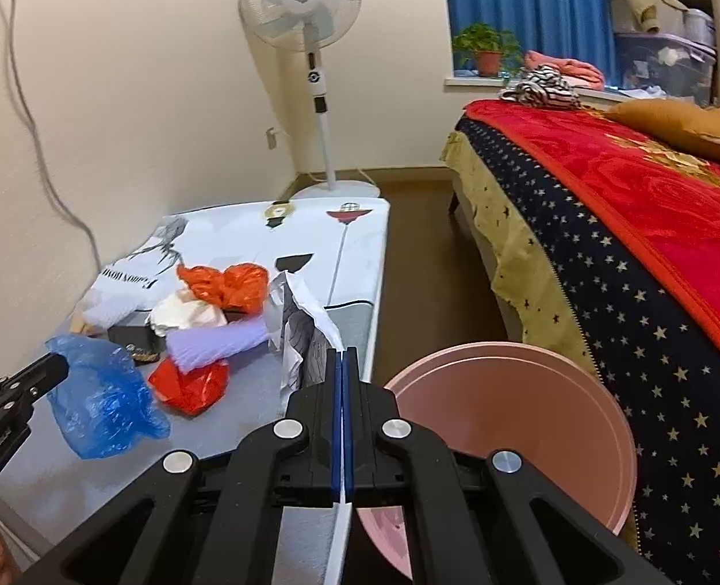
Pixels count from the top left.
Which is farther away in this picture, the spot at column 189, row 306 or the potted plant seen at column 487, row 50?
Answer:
the potted plant seen at column 487, row 50
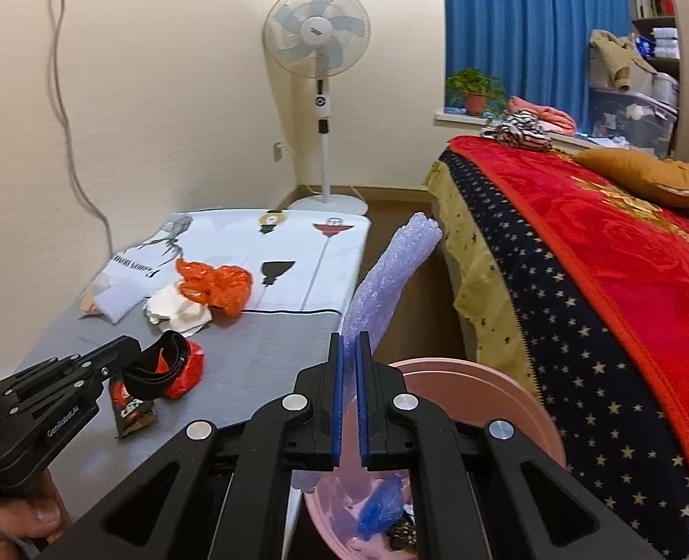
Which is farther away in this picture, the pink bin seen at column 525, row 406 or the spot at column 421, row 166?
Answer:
the spot at column 421, row 166
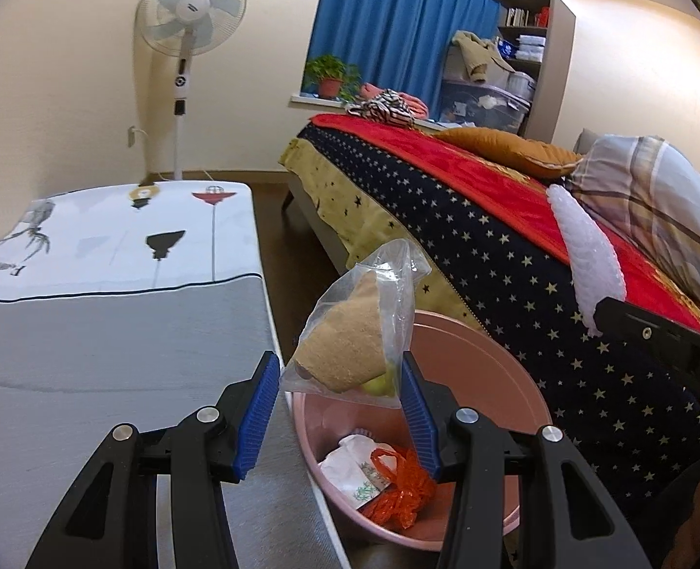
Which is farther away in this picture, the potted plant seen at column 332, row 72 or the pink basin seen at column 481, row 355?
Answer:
the potted plant
